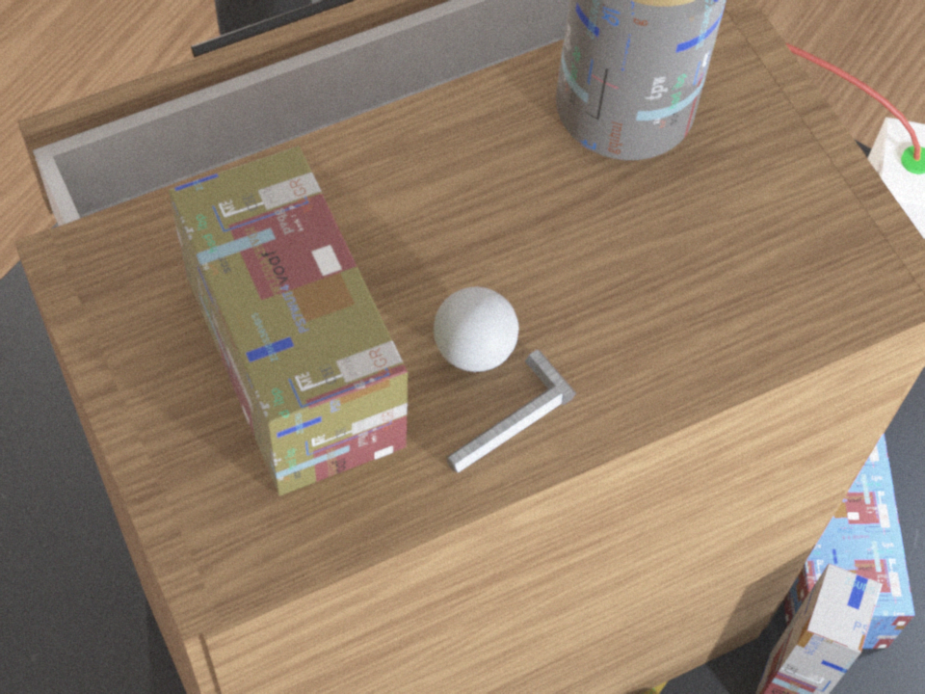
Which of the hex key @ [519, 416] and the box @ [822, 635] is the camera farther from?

The box.

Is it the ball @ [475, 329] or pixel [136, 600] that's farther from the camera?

Pixel [136, 600].

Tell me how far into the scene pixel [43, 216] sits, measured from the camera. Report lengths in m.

2.23 meters.

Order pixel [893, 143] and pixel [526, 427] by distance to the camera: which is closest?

Pixel [526, 427].

